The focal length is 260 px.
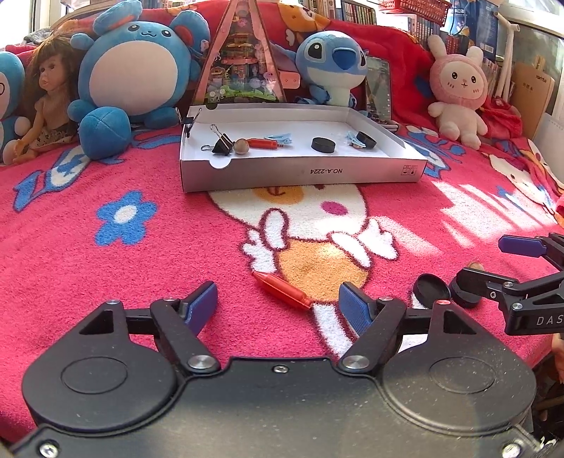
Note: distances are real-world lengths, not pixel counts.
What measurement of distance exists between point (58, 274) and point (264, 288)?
16.5cm

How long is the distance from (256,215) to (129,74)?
0.31 meters

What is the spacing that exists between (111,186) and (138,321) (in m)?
0.22

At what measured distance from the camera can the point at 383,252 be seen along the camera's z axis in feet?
0.69

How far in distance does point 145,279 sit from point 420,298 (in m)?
0.20

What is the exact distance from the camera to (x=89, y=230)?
19.2 cm

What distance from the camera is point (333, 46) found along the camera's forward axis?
1.281 feet

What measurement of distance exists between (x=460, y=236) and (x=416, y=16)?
2.077ft

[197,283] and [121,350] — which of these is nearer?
[121,350]

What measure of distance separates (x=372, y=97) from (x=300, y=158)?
409 millimetres

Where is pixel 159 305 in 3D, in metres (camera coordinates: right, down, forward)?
(-0.047, 0.033, 0.091)

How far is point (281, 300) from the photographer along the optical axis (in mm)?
166

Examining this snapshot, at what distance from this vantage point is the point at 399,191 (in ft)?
0.98

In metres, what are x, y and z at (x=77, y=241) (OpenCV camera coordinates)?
(-0.177, 0.017, 0.180)

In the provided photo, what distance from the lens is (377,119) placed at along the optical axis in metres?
0.55

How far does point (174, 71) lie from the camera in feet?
1.15

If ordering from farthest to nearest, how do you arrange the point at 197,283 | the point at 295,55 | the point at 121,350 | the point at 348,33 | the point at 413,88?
1. the point at 413,88
2. the point at 348,33
3. the point at 295,55
4. the point at 197,283
5. the point at 121,350

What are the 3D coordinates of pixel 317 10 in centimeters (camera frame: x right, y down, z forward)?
(9.1, -51.3, 48.1)

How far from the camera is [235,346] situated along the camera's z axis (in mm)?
137

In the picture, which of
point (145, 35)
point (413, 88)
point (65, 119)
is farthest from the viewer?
point (413, 88)

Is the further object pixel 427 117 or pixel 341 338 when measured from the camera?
pixel 427 117

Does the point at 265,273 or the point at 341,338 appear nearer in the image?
the point at 341,338

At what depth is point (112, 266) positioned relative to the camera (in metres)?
0.17
